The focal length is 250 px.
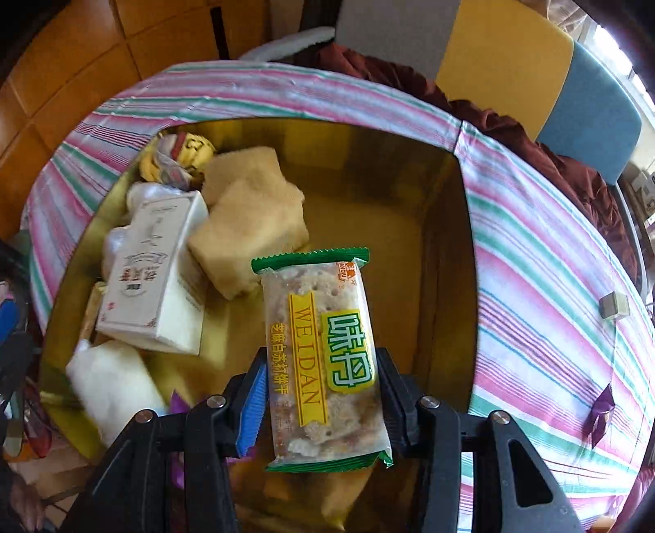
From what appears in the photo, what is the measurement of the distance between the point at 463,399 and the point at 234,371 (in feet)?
0.43

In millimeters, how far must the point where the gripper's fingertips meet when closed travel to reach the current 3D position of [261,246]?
68

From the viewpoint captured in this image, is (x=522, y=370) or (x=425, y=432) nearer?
(x=425, y=432)

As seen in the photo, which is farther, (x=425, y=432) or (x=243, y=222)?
(x=243, y=222)

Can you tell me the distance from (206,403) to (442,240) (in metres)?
0.17

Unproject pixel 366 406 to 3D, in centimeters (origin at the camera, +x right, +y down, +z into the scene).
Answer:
(1.8, 5.0, 9.5)

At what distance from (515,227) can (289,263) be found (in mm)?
229

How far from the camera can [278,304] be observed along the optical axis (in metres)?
0.12

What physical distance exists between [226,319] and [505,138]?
419 mm

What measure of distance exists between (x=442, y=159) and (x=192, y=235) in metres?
0.18

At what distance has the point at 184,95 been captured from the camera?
0.963 feet

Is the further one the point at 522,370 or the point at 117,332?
the point at 522,370

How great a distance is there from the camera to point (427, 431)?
68mm

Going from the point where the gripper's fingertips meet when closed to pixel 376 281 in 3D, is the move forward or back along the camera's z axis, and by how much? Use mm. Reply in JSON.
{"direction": "forward", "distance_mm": 41}

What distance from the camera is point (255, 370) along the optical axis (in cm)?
9.7

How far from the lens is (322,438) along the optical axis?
0.09 metres

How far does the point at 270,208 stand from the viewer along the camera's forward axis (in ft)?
0.41

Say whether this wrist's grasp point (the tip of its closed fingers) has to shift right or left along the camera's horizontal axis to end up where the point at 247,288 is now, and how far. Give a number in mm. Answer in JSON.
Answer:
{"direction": "left", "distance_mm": 48}

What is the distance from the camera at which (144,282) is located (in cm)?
11.1

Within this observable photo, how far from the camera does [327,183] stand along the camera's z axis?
0.661 ft

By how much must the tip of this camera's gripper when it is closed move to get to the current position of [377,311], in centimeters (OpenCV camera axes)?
(3.5, -2.0, 3.4)

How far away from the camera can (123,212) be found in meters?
0.17

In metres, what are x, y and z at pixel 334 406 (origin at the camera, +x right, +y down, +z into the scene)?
(0.005, 0.049, 0.096)

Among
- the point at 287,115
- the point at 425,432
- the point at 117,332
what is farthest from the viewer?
the point at 287,115

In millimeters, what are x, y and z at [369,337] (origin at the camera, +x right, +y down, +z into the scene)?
(21, 22, 108)

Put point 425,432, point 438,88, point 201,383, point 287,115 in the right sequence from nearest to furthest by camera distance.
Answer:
point 425,432
point 201,383
point 287,115
point 438,88

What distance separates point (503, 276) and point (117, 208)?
341 millimetres
